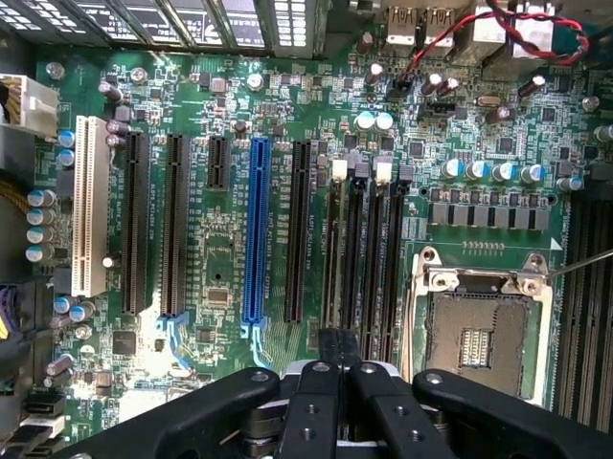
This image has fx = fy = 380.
Operator: How far do you reckon the spot at column 119, row 207 is from the spot at column 49, row 351 (centimetres)?
Robot: Going straight from the spot at column 119, row 207 to the spot at column 49, row 351 covers 8.2 centimeters.
Operator: Give the depth of the spot at column 49, row 351 relative to the camera. (in centimetres)
Robot: From where the picture was taken, the spot at column 49, row 351 is about 18.9 centimeters away.
Operator: I'm wondering how far the spot at column 40, row 152 is from the spot at column 526, row 397. (in centimetres)
Robot: Between the spot at column 526, row 397 and the spot at column 40, row 152, the distance is 27.8 centimeters.
Operator: The spot at column 119, row 207 — depth (centimetres)?
Robot: In this image, the depth of the spot at column 119, row 207 is roughly 18.8 centimeters.
Operator: So how far away from us is the spot at column 526, row 397 in this picture (centimetres)?
Robot: Seen from the camera, the spot at column 526, row 397 lies at a depth of 19.5 centimeters.
Operator: How far does the camera sit from the spot at column 40, row 152 (centimetres)?
Robot: By my estimate, the spot at column 40, row 152 is 18.6 centimeters from the camera.
